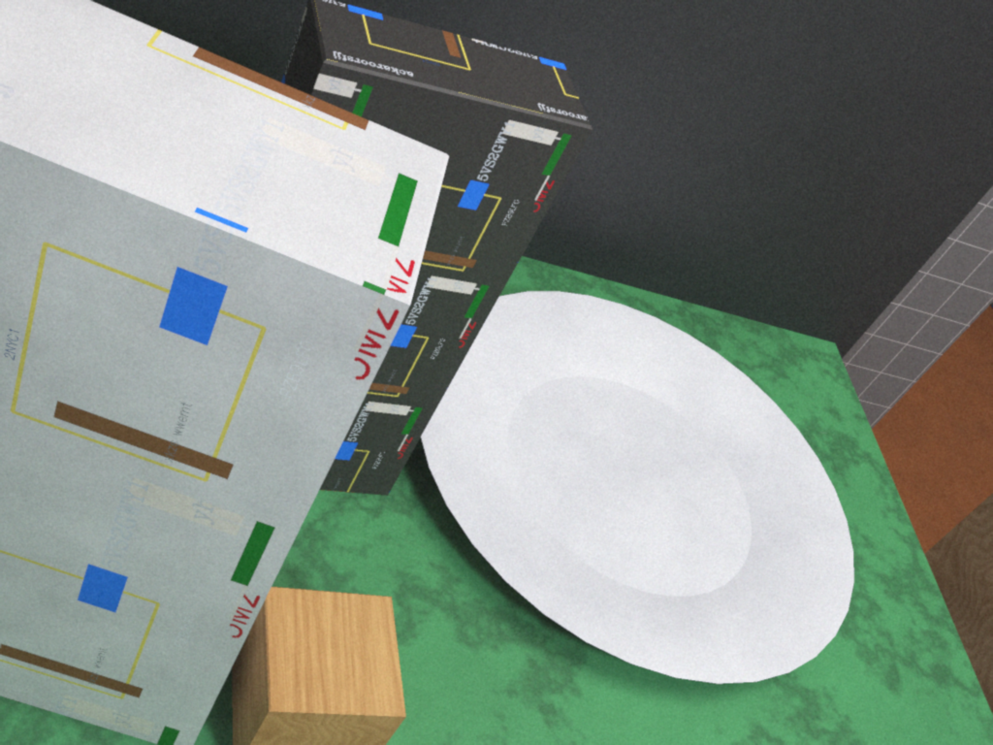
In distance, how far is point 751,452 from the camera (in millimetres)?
546

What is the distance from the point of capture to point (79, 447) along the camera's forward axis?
0.259 m

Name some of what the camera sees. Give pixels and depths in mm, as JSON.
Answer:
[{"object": "block", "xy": [318, 671], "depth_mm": 335}]

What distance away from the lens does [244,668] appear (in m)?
0.354

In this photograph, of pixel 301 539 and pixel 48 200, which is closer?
pixel 48 200

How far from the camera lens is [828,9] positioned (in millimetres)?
510

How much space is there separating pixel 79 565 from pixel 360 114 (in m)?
0.139

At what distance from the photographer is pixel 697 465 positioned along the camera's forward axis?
53.1cm

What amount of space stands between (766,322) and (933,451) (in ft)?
4.399

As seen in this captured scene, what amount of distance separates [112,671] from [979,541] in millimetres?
682

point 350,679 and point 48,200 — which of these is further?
point 350,679

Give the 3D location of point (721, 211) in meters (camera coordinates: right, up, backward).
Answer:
(0.116, 0.083, -0.588)

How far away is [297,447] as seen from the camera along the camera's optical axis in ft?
0.827

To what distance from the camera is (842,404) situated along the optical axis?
625 mm

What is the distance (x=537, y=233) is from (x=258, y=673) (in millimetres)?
311

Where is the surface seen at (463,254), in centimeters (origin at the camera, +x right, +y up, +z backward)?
(-1.1, 3.7, -35.9)

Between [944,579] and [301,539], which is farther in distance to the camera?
[944,579]

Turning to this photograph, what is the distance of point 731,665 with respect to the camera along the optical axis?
439mm
